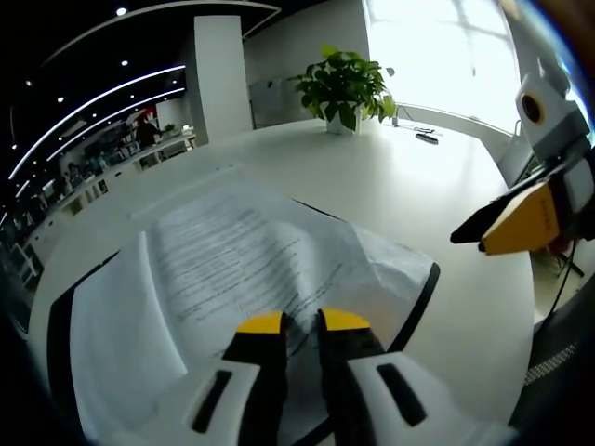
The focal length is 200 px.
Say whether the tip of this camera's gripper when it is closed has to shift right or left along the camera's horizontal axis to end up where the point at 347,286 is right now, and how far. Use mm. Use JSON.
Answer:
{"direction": "right", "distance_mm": 30}

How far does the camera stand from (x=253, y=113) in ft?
10.633

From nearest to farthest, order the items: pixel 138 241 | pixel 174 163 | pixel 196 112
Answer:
1. pixel 138 241
2. pixel 174 163
3. pixel 196 112

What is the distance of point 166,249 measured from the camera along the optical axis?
18.3cm

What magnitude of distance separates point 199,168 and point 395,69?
7.525ft

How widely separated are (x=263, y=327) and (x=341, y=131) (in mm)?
701

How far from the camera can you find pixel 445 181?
0.972 feet

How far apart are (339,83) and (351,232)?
0.593 metres

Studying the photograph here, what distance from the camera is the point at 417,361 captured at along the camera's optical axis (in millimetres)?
86

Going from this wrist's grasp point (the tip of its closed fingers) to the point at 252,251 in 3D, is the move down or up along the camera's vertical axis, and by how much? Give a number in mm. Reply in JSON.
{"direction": "up", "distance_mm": 33}

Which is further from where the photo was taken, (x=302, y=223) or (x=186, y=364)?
(x=302, y=223)

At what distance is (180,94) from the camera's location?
4.659 metres

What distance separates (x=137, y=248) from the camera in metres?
0.190

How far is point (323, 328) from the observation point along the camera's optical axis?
0.290 feet

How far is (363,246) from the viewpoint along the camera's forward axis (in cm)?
16.2

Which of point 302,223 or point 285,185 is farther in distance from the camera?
point 285,185

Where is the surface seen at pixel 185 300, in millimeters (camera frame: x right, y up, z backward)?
(-92, -62, -130)

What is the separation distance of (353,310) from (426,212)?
0.181 m

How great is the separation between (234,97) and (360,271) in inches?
118.93

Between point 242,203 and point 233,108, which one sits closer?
point 242,203

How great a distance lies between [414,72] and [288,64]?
73.97 inches

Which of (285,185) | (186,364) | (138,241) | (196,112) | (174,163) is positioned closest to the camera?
(186,364)

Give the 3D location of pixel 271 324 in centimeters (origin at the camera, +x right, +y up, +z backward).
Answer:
(-1.5, -5.1, -8.9)

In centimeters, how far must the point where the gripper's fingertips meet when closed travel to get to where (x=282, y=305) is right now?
1.9

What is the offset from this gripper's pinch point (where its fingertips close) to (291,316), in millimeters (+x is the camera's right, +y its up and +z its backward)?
(-9, -3, -3)

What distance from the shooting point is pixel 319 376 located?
83mm

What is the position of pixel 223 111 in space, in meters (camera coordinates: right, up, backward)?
(-1.075, 1.571, -2.288)
